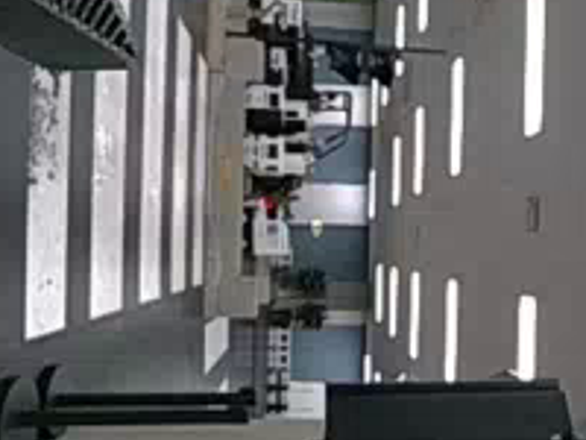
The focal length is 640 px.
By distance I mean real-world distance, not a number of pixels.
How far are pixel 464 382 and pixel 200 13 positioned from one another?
5267 mm

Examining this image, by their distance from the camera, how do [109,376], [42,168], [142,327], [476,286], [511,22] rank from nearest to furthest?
[42,168], [109,376], [142,327], [511,22], [476,286]

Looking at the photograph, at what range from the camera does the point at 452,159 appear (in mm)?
6497

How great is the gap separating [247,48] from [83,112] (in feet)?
14.096

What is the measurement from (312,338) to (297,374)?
2.219 ft

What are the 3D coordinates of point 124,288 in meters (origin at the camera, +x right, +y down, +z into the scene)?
(-0.940, 0.398, 3.730)

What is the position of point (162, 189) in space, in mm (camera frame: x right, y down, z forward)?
(-901, -210, 4661)

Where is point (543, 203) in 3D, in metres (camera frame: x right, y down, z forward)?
(1.641, -0.108, 3.993)

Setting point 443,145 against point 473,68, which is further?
point 443,145

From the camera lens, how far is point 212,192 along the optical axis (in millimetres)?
6733

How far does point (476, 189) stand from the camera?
562.9 centimetres

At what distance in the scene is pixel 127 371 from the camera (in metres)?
3.758

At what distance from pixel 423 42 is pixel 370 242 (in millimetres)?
4145

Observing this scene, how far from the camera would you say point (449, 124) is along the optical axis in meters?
6.632

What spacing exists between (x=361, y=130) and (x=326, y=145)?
69.6 centimetres

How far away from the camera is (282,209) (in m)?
9.006

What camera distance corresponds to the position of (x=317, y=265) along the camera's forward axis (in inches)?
448.22

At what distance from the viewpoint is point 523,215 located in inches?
173.08

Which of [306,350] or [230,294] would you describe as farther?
[306,350]

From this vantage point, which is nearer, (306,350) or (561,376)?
(561,376)

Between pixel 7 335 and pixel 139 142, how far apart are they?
192.0 cm

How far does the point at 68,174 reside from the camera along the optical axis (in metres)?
2.943

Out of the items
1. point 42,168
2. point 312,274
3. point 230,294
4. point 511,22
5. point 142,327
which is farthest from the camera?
point 312,274
